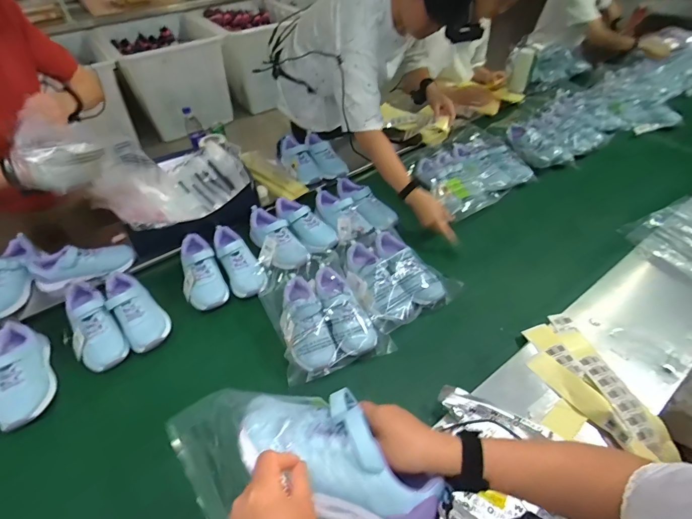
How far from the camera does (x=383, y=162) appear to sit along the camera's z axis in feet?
3.605

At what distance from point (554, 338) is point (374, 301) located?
1.300ft

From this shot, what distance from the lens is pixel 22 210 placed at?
1.026 m

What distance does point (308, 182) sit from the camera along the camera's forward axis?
1.258 meters

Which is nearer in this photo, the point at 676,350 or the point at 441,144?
the point at 676,350

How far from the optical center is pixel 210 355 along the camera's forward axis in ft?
2.775

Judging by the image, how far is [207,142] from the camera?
1.227 meters

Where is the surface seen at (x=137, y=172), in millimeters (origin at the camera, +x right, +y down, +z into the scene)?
(-516, -216, 932)

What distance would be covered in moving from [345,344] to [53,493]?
58.5cm

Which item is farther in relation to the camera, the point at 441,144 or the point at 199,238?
the point at 441,144

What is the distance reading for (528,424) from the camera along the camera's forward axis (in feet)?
2.162

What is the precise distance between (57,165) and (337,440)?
712mm

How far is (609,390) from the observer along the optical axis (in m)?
0.714

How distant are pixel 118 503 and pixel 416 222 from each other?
921 mm

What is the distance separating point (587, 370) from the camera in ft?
2.463

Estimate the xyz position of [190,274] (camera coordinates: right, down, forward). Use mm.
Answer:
(-385, 38, 934)

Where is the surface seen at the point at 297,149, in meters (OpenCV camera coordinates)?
(-0.165, -0.371, 1.276)

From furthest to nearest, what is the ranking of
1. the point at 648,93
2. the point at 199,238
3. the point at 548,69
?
1. the point at 548,69
2. the point at 648,93
3. the point at 199,238

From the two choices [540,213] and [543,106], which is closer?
[540,213]

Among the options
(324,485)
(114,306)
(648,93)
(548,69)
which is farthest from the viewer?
(548,69)

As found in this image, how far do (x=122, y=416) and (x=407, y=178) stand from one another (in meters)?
0.885

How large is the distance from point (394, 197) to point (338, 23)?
1.643 ft

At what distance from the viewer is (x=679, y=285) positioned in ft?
2.955
